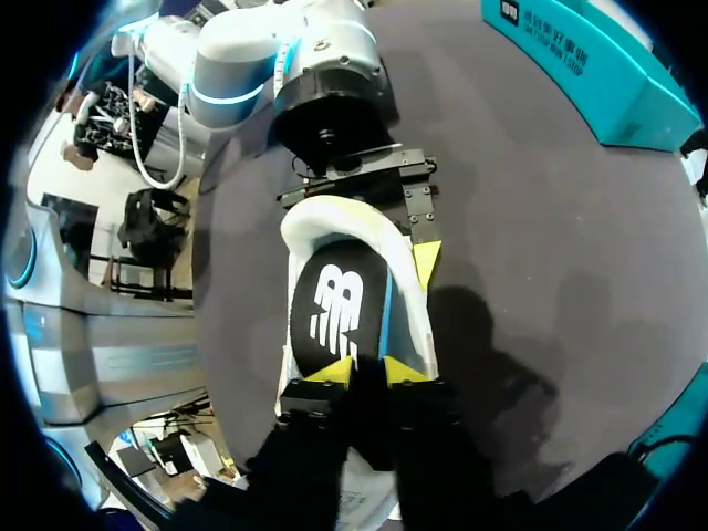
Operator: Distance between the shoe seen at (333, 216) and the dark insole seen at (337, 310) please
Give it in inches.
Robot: 1.9
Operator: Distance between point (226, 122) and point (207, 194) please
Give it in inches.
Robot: 6.7
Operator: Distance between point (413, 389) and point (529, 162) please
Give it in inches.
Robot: 9.4
